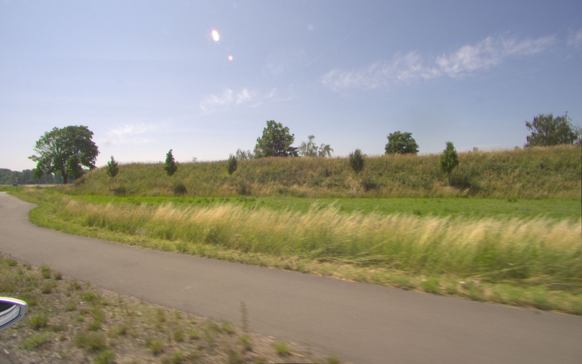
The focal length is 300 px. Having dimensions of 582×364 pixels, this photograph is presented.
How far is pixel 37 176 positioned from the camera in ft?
232

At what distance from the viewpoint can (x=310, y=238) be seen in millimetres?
7788

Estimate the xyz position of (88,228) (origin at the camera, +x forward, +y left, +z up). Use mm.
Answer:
(12315, 8374, -1634)

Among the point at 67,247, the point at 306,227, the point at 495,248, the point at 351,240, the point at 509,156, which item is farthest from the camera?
the point at 509,156

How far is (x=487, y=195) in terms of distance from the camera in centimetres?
3561

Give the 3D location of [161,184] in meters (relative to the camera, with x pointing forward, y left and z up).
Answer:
(47.51, 20.76, 0.42)

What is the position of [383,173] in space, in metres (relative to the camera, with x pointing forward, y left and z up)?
(42.30, -13.12, 1.88)

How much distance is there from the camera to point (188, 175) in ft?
161

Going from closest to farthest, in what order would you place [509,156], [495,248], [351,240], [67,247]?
1. [495,248]
2. [351,240]
3. [67,247]
4. [509,156]

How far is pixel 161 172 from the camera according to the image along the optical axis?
50745 mm

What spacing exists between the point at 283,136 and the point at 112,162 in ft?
101

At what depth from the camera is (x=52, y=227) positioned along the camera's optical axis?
42.5ft

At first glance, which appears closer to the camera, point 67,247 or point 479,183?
point 67,247

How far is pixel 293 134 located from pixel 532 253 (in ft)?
184

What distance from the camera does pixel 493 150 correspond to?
4272 cm

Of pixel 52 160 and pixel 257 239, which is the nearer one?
pixel 257 239

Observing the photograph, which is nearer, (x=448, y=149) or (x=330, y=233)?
(x=330, y=233)

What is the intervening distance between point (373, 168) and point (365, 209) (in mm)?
22434

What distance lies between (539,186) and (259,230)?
40767 millimetres

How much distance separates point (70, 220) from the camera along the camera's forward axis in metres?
15.8

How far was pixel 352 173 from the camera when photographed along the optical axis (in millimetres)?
43697

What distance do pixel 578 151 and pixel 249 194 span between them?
44.8m

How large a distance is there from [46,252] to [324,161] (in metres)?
40.9
